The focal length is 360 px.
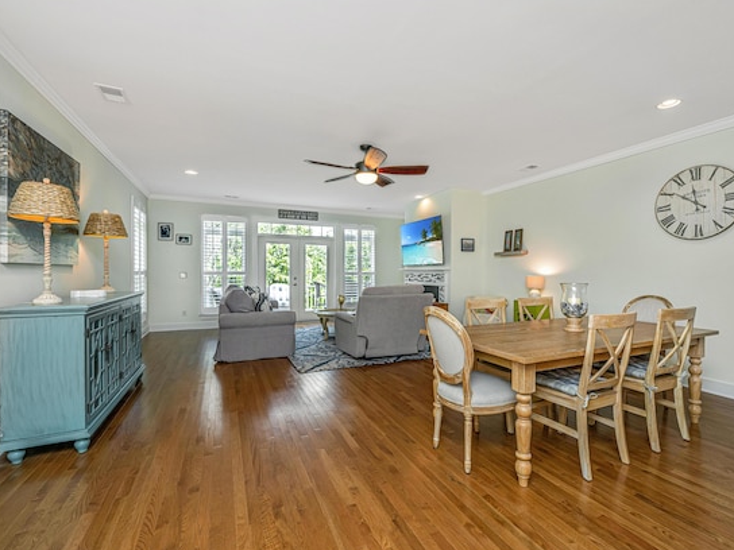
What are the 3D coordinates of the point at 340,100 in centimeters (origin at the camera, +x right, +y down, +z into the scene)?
(-22, -155, 321)

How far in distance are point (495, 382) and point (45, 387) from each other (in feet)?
9.64

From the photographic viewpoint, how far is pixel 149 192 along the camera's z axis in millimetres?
7300

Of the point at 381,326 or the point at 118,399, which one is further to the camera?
the point at 381,326

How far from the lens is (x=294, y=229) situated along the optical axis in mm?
8732

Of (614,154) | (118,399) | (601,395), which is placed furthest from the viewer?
(614,154)

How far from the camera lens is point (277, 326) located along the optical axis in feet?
16.8

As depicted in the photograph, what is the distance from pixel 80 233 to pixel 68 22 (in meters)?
2.12

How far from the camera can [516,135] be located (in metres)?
3.93

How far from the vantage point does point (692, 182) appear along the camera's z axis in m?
3.58

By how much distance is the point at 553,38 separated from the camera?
225cm

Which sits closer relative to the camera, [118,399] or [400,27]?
[400,27]

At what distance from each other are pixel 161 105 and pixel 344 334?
344cm

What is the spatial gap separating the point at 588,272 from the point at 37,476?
5.73 metres

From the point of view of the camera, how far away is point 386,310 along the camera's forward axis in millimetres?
4847

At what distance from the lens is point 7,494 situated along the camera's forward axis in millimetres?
2121

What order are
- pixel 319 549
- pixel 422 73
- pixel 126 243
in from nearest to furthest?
pixel 319 549 < pixel 422 73 < pixel 126 243

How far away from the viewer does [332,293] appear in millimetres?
8988

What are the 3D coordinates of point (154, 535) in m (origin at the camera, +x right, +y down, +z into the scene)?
(-0.97, 1.20, 1.74)

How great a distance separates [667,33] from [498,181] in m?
3.83

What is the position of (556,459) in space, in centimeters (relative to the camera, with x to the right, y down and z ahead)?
(127, 122, 231)

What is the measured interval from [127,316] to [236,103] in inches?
88.3

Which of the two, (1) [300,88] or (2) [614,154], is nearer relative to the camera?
(1) [300,88]
